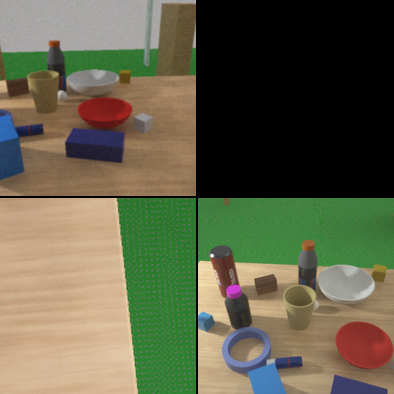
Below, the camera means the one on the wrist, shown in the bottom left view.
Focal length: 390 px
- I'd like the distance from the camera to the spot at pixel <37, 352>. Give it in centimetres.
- The camera is 18.7 cm from the spot at pixel <37, 352>.
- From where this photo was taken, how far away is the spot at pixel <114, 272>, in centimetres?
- 19.8 cm, roughly.
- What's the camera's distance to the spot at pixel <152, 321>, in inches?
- Its depth is about 39.2 in.
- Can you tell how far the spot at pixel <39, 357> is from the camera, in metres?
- Roughly 0.186 m from the viewpoint.
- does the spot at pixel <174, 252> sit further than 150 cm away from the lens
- no
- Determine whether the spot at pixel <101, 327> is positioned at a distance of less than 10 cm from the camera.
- no
